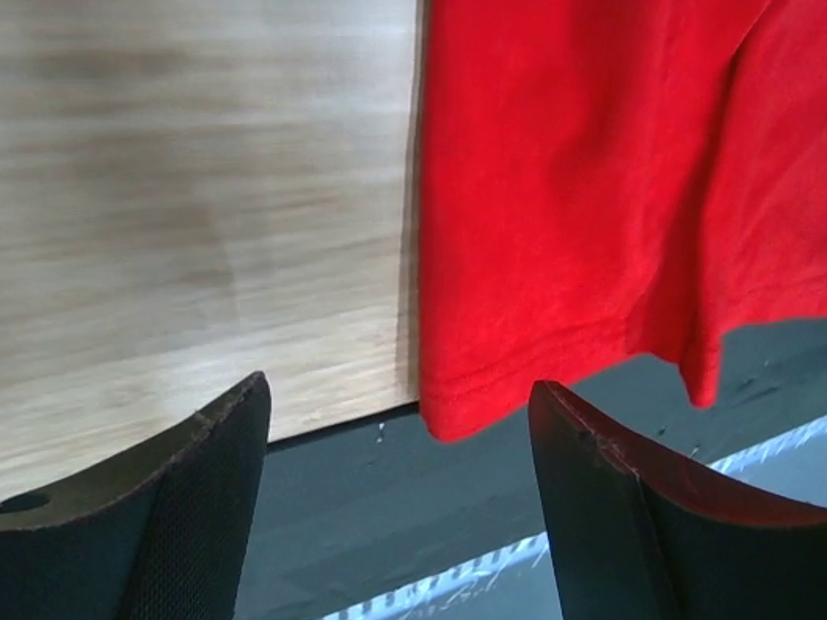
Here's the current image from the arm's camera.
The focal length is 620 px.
I want to know the distance between the gripper fingertips and the red t-shirt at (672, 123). Tell me briefly.
Around 11.6 cm, I'd say.
